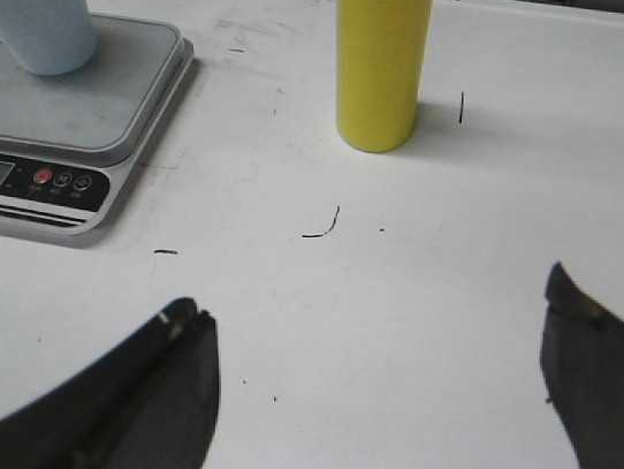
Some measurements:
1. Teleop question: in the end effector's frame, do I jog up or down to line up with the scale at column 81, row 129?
Down
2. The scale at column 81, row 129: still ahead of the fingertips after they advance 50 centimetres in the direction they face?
No
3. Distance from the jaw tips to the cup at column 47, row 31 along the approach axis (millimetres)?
308 millimetres
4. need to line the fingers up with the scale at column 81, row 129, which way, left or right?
Left
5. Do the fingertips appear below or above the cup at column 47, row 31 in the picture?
Below
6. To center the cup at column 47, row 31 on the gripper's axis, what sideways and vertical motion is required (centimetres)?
Left by 22.5 centimetres and up by 2.7 centimetres
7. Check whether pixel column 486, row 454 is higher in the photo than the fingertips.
No
